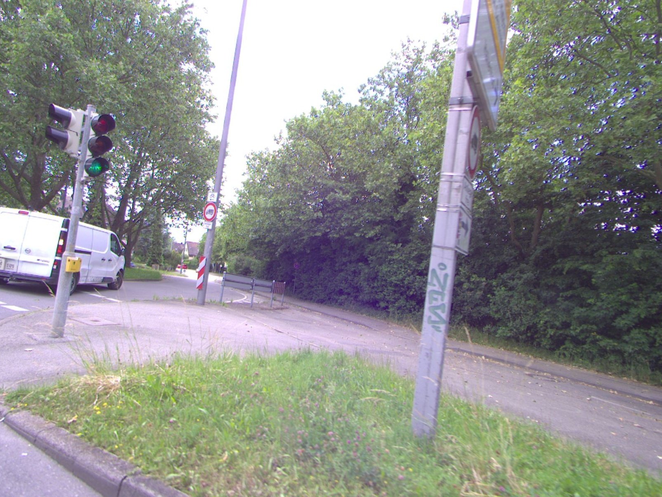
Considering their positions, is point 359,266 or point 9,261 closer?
point 9,261

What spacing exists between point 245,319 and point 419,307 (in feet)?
35.3

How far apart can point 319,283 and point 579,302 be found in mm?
15074

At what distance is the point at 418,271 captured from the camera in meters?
19.6

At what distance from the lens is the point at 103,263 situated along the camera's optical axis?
12.4 meters

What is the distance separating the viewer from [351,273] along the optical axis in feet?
76.0

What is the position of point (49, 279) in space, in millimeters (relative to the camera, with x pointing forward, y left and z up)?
(9507, 6715, -716)

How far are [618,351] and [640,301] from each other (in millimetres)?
1560

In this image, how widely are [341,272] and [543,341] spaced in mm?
12620

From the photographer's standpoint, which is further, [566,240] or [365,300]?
[365,300]

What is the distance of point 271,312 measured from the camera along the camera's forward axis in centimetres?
1651

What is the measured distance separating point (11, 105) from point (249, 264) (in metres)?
29.8

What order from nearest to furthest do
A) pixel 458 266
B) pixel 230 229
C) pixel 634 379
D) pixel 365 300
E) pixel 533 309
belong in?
pixel 458 266 → pixel 634 379 → pixel 533 309 → pixel 365 300 → pixel 230 229

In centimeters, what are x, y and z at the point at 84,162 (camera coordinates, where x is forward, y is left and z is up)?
(555, 339, 114)

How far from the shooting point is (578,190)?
1350cm

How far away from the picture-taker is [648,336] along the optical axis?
11.9 m

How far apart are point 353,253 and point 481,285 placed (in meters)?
8.67

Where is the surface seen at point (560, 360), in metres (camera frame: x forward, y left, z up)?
(13.18, -7.33, -3.44)

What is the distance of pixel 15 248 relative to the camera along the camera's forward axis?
9.43 metres

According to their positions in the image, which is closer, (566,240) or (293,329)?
(293,329)

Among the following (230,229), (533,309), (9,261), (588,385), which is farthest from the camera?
(230,229)

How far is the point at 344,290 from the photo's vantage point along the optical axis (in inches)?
927

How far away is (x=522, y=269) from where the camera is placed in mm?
15805
